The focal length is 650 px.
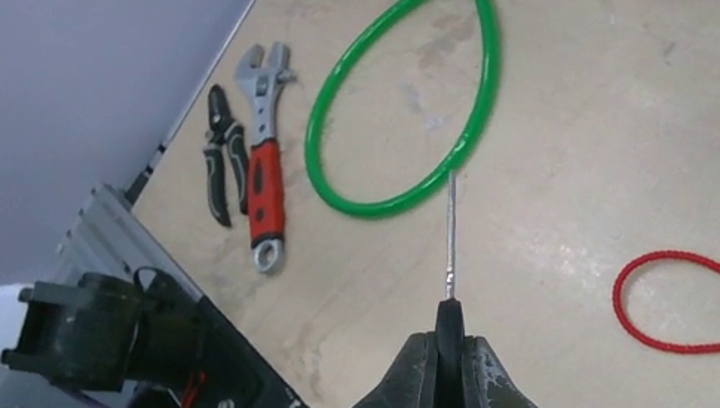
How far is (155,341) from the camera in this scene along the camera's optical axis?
564mm

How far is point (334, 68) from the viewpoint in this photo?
24.41 inches

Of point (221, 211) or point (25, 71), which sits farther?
point (25, 71)

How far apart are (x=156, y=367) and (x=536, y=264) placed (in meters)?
0.337

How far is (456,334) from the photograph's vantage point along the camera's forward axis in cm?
13.1

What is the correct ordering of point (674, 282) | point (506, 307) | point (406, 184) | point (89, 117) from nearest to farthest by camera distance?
point (674, 282) → point (506, 307) → point (406, 184) → point (89, 117)

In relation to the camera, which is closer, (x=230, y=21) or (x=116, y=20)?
(x=116, y=20)

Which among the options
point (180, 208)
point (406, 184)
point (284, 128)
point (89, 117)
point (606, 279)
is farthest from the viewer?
point (89, 117)

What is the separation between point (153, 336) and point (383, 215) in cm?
21.8

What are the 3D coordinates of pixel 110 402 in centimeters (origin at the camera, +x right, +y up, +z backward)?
(-24.5, -19.8, -67.2)

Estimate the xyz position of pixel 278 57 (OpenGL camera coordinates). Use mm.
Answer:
(-79, 147, -678)

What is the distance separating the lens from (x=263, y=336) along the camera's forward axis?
580 mm

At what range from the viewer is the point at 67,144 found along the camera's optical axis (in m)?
0.779

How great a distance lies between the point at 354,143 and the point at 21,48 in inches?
14.54

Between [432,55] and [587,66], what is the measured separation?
14.6cm

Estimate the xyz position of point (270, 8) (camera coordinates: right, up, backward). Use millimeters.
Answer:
(-93, 212, -735)

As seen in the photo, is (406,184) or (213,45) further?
(213,45)

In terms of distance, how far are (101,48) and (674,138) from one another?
611 mm

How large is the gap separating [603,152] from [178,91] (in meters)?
0.559

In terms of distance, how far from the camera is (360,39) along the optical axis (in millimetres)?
613

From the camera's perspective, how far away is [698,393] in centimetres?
34.1

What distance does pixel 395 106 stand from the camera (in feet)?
1.865

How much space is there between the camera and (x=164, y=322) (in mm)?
575
